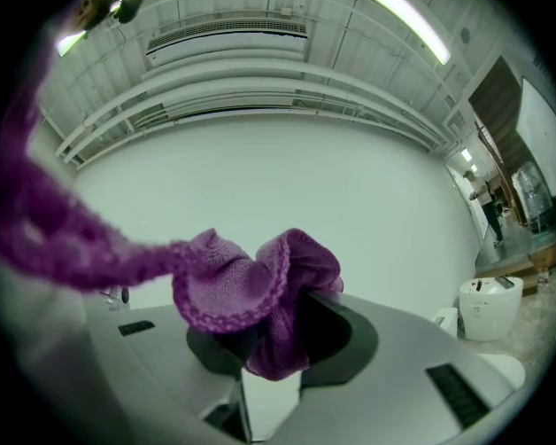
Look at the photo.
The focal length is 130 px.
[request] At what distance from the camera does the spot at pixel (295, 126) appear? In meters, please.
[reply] It's 1.083 meters away.
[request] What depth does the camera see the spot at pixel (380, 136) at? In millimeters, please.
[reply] Looks like 1278 millimeters.
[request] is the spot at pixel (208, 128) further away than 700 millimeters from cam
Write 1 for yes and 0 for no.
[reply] 1
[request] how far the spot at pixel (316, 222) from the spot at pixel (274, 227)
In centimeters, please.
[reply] It comes to 24.6 centimeters.
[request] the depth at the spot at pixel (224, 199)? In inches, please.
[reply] 29.3 inches or so.
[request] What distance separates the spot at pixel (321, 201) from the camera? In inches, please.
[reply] It's 31.5 inches away.
